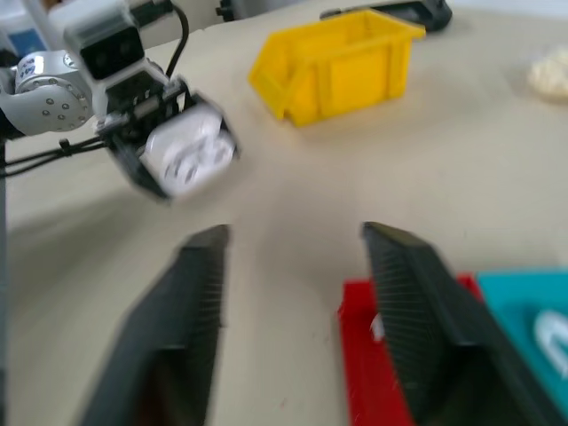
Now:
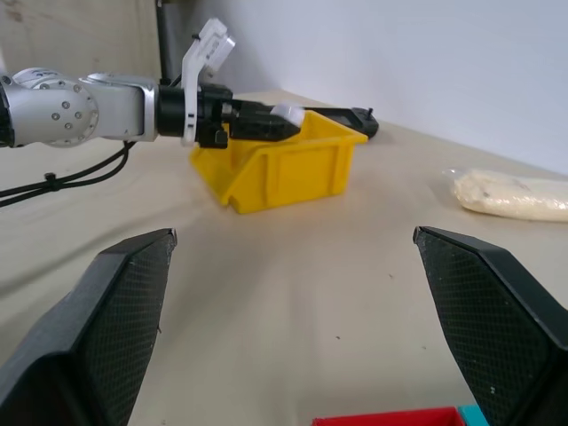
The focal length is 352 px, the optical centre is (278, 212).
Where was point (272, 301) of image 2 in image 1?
[323, 202]
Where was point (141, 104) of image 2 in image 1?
moved
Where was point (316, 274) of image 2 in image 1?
[366, 177]
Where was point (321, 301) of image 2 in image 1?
[370, 200]
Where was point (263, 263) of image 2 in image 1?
[316, 170]
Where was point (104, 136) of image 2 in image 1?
moved
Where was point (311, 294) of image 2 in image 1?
[360, 195]
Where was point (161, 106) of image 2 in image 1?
moved
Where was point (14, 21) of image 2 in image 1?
out of view
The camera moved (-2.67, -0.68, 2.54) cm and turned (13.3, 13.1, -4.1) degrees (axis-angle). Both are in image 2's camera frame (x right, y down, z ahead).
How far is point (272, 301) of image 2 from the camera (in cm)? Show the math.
Same point in image 1: (323, 202)
Lens distortion: small
With the camera's turn undone = (323, 202) rotated by (-13.3, -13.1, 4.1) degrees = (240, 285)
Disparity in x = 240 - 272 = -32 px
Pixels from centre = 240 - 278 = -38 px
Depth = (focal length * move right - pixels from centre * move ahead) / disparity = (352 * (-2.67) - (-38) * 2.54) / (-32) = (-939.84 - (-96.52)) / (-32) = -843.32 / (-32) = 26.4 cm
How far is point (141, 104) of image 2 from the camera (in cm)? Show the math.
Same point in image 1: it moved, so can't triangulate
Estimated depth ~ 30.5 cm
